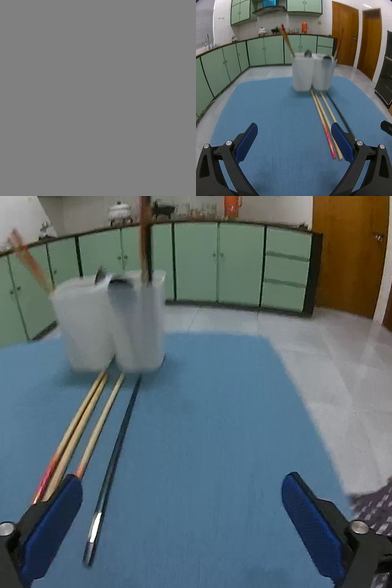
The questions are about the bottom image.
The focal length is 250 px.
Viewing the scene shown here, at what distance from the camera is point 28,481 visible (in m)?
0.192

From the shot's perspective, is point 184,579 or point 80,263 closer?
point 184,579

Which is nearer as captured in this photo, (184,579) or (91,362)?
(184,579)

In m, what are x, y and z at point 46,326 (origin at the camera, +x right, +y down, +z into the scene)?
(-1.210, -0.555, 1.760)

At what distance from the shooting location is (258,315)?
6.620 ft

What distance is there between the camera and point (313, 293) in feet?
6.099

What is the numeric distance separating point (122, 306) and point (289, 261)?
1.945 metres

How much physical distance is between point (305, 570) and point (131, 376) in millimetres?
298

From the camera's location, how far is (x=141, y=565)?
143 mm

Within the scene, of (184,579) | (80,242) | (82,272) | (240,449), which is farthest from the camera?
(82,272)

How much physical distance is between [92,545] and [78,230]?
319.0 cm

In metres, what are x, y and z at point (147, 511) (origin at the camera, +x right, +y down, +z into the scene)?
(-0.037, 0.093, 0.180)

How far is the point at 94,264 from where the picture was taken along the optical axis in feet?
6.670

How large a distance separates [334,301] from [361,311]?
36.9 centimetres

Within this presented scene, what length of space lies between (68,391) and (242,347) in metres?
0.274

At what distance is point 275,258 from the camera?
1.763m

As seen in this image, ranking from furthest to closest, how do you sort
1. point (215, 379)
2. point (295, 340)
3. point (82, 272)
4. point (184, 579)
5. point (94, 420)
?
1. point (82, 272)
2. point (295, 340)
3. point (215, 379)
4. point (94, 420)
5. point (184, 579)

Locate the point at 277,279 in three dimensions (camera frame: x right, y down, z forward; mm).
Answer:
(682, -928, 1866)

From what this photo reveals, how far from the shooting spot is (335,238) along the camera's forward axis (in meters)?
1.935

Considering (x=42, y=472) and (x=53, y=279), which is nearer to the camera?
(x=42, y=472)

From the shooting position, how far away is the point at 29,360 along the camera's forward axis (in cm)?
38.2

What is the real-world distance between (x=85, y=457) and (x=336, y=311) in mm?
2841

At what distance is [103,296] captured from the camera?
0.890 ft
